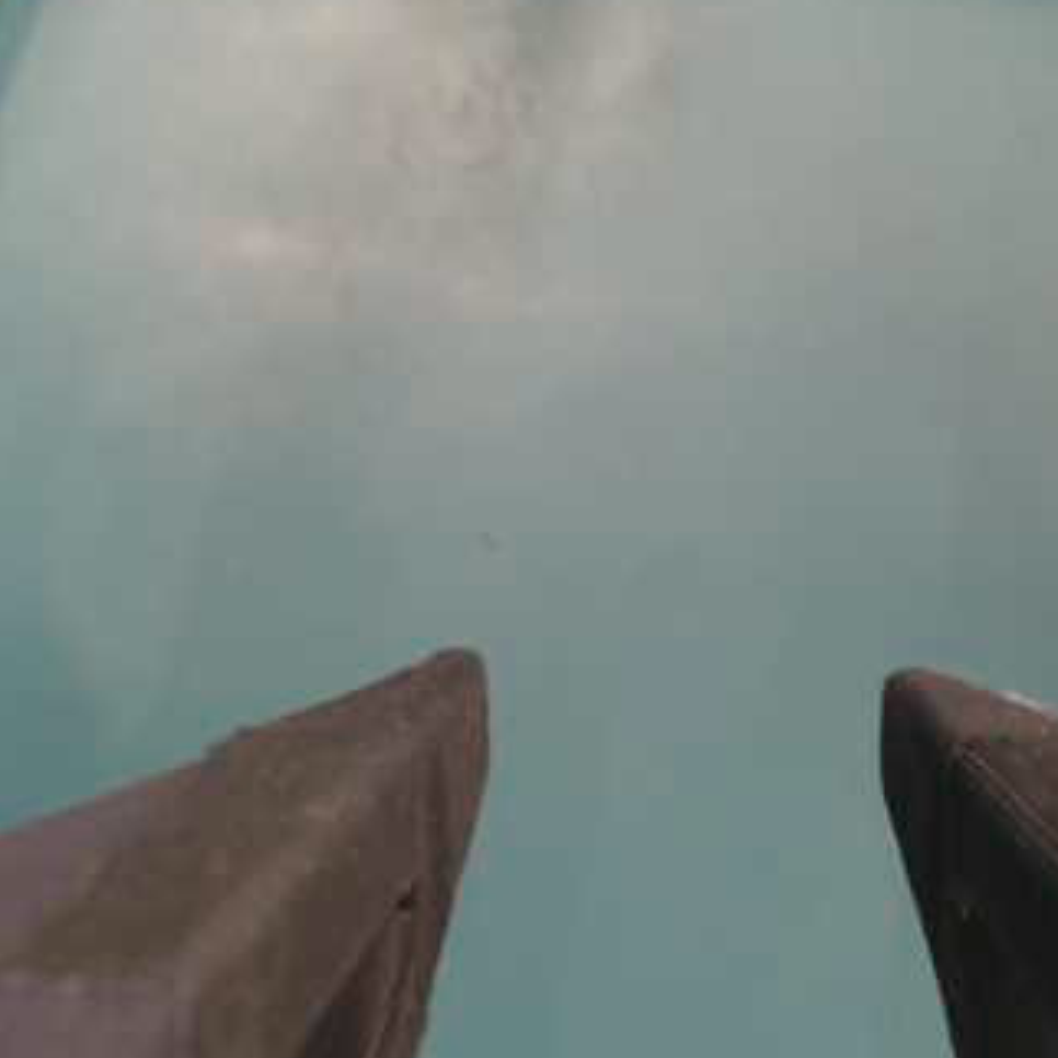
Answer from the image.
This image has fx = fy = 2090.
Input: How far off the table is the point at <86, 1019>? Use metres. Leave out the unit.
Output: 0.223
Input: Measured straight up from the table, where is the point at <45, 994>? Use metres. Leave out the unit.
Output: 0.222
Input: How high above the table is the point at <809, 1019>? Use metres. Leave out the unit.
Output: 0.000
